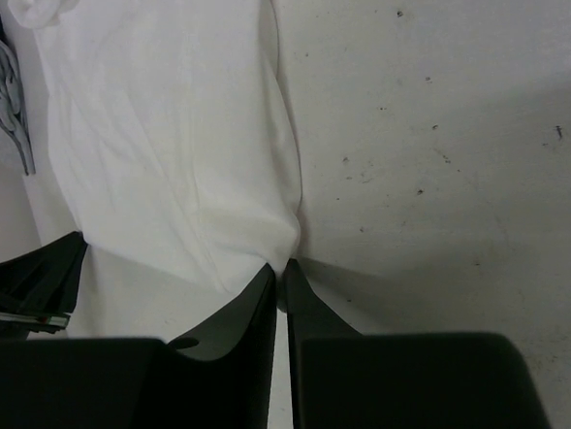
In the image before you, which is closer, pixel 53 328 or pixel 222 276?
pixel 222 276

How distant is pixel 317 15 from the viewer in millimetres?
117

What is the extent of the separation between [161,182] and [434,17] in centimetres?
17.4

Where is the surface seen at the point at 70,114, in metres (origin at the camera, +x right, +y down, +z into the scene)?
(-0.176, -0.082, 0.314)

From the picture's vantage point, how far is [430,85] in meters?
0.10

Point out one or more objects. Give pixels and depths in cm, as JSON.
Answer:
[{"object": "shirt", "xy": [167, 148], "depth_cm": 20.6}]

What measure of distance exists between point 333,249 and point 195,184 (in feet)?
0.28

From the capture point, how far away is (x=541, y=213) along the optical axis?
3.29 inches

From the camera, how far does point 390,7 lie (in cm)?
10.0

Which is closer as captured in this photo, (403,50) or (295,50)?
(403,50)

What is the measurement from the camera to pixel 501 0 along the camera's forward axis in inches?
3.17

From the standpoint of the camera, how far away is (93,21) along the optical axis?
243 millimetres

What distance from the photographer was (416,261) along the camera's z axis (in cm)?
11.0

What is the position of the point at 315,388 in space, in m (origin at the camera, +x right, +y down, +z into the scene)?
(0.002, 0.014, 0.031)

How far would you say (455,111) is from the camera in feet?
0.30

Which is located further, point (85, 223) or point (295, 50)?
point (85, 223)

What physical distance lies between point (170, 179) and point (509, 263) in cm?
17.3

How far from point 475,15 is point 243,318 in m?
0.09
